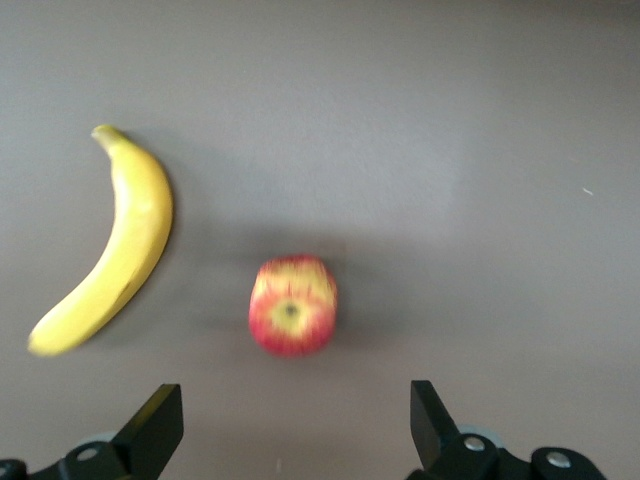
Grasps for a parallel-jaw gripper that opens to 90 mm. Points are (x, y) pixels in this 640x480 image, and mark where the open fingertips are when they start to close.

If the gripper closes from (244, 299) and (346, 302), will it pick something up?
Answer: Yes

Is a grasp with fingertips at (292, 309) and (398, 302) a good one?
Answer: No

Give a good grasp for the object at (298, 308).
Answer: [[242, 300], [348, 302]]

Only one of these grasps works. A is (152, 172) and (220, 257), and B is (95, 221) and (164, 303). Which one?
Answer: B

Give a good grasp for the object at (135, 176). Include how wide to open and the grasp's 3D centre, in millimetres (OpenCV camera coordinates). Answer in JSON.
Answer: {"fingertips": [[99, 244], [171, 268]], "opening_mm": 63, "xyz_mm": [-155, 10, 319]}

